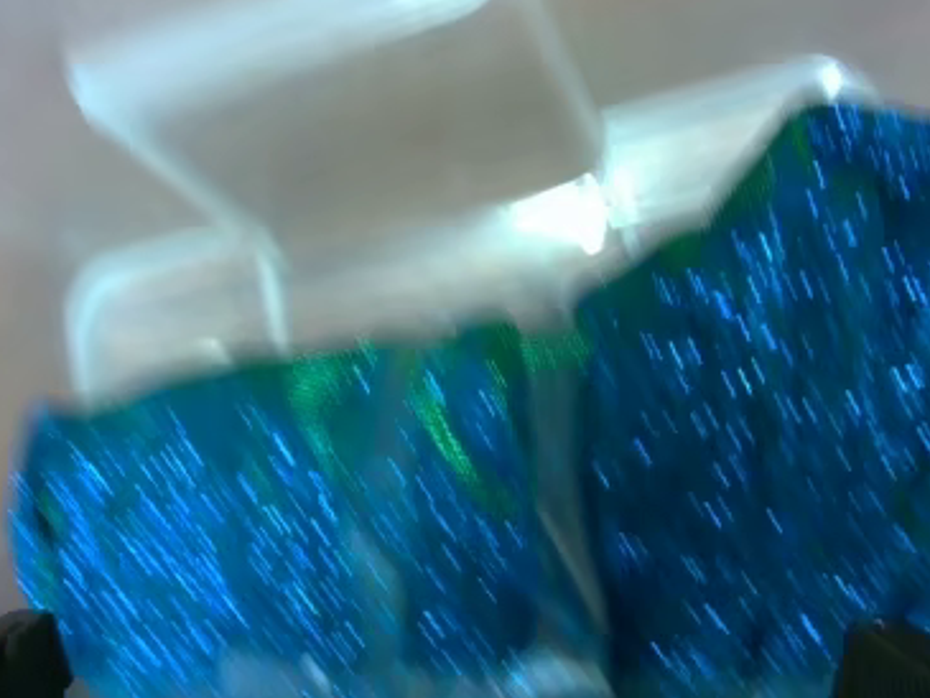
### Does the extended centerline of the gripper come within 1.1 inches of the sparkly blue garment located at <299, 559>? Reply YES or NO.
NO.

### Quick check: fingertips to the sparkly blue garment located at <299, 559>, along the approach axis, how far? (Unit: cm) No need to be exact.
About 8 centimeters.

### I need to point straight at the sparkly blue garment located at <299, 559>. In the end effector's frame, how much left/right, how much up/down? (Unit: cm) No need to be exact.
Left 3 centimeters, down 5 centimeters.

